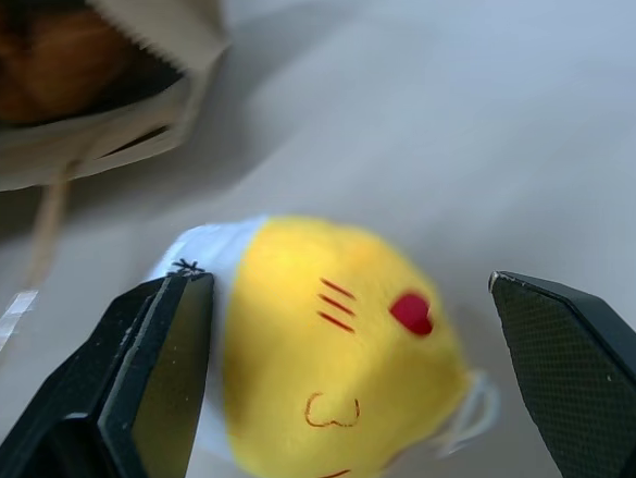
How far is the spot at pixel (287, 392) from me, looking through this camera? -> That's 8.2 centimeters.
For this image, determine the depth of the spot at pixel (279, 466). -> It's roughly 8.5 centimeters from the lens.
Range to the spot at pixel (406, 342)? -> I'd estimate 8.6 centimeters.
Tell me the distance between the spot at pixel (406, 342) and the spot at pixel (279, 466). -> They're about 3.5 centimeters apart.
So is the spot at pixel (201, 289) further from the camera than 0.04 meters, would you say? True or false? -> true
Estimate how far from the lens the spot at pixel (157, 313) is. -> It's 7.0 centimeters away.
